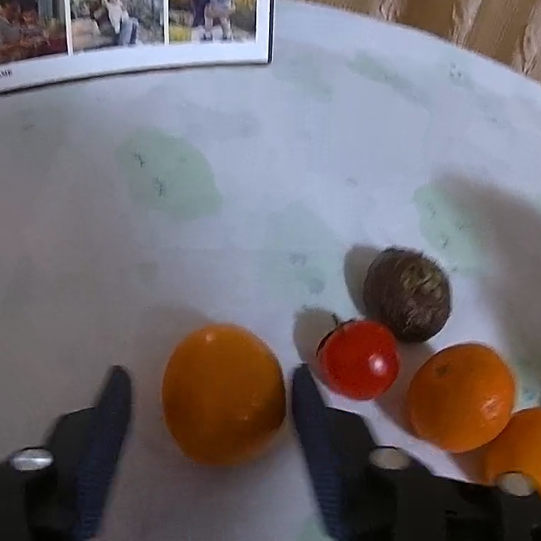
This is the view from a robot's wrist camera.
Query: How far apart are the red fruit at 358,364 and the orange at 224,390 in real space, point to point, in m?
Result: approx 0.050 metres
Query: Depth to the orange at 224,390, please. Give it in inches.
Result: Approximately 4.4 inches.
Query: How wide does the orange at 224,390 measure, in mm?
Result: My estimate is 34 millimetres.
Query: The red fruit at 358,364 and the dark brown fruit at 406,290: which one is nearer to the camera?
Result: The red fruit, by the look of it.
